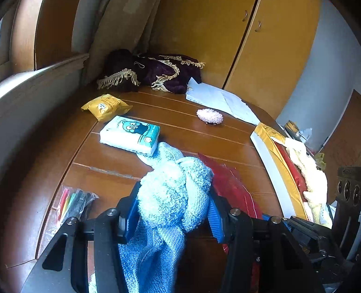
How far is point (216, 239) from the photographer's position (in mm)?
128

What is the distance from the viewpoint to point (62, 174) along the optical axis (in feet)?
0.40

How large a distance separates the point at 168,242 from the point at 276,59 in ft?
2.67

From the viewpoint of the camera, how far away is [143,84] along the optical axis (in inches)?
14.62

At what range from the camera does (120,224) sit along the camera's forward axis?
2.57 inches

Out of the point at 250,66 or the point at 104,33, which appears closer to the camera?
the point at 104,33

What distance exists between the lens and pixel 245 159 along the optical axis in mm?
259

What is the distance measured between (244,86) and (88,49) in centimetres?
66.0

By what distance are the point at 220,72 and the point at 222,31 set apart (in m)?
0.20

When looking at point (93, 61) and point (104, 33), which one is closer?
point (104, 33)

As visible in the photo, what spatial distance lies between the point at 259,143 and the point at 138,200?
0.28 m

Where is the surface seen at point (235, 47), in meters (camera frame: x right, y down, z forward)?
(0.252, -0.443, 0.495)

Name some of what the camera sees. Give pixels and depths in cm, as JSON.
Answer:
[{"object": "tissue pack", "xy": [130, 134], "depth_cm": 17.4}, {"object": "white bin", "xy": [273, 167], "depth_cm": 22.7}, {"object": "counter", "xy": [203, 136], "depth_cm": 26.5}, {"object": "light blue towel", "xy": [173, 195], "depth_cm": 8.7}]

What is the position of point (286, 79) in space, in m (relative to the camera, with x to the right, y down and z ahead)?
(0.587, -0.366, 0.566)

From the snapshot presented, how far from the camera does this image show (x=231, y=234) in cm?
6.1

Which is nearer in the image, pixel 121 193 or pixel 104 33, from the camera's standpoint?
pixel 121 193

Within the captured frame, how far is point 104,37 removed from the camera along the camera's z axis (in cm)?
22.7

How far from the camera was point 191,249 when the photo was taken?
0.11 metres
